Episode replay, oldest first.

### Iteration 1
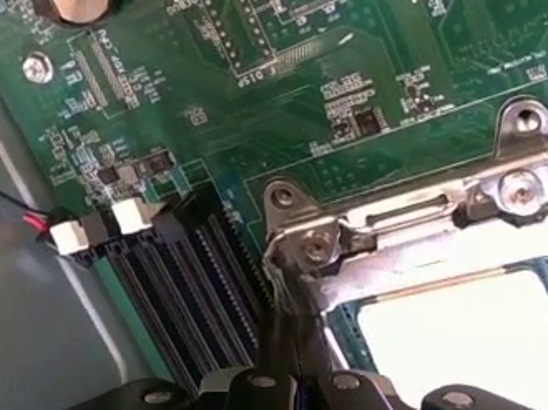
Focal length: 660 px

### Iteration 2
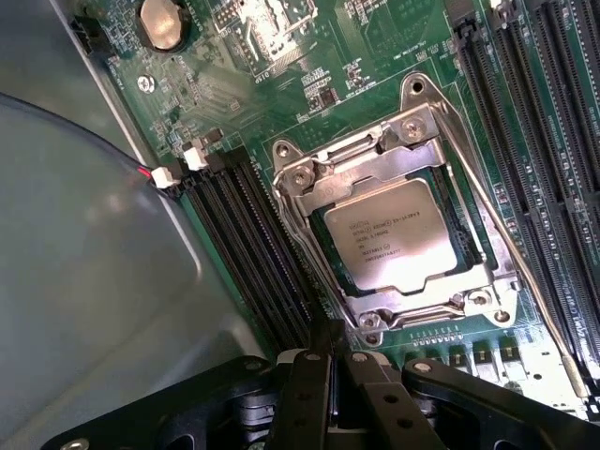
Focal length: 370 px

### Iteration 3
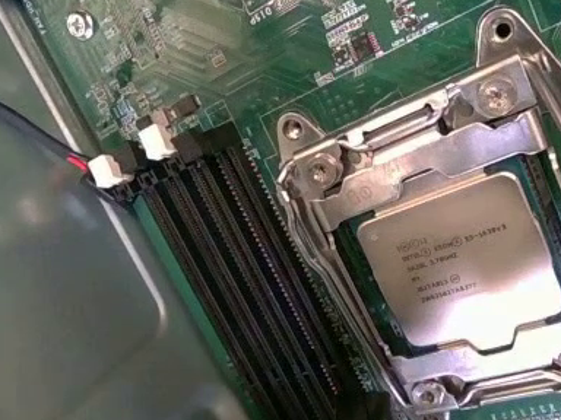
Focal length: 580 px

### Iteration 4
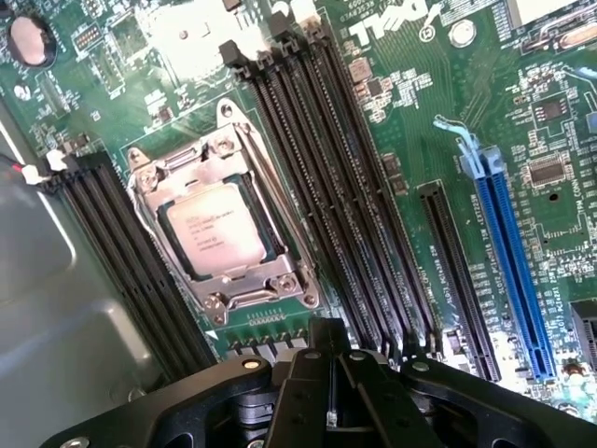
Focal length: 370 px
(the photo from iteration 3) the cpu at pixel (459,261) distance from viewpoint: 5.5 inches
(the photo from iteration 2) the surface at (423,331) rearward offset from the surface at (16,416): 2.2 inches

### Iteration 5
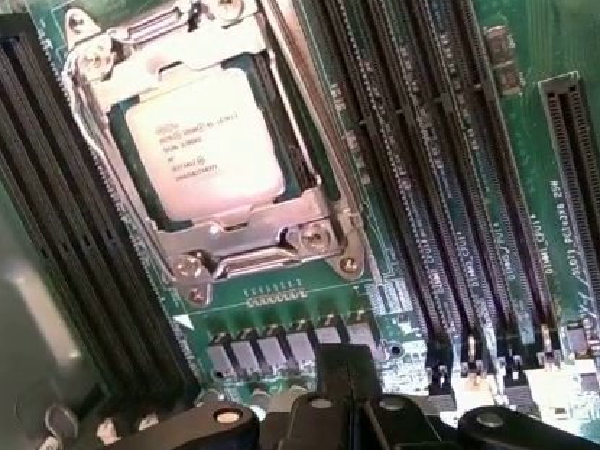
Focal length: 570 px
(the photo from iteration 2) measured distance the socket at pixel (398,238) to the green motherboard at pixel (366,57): 2.7 inches
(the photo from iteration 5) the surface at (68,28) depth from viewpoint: 6.8 inches
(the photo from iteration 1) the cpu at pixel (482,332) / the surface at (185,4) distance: 3.9 inches
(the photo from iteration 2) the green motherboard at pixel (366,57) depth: 5.1 inches
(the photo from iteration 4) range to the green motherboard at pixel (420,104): 5.4 inches
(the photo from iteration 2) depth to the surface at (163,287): 6.5 inches
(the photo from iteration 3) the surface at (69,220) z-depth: 6.7 inches
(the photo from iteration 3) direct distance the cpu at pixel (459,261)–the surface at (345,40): 2.4 inches
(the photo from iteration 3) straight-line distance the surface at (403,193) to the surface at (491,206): 0.9 inches
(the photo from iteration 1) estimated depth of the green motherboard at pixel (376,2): 5.3 inches
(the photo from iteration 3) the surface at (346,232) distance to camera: 6.1 inches
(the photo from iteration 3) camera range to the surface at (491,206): 5.3 inches
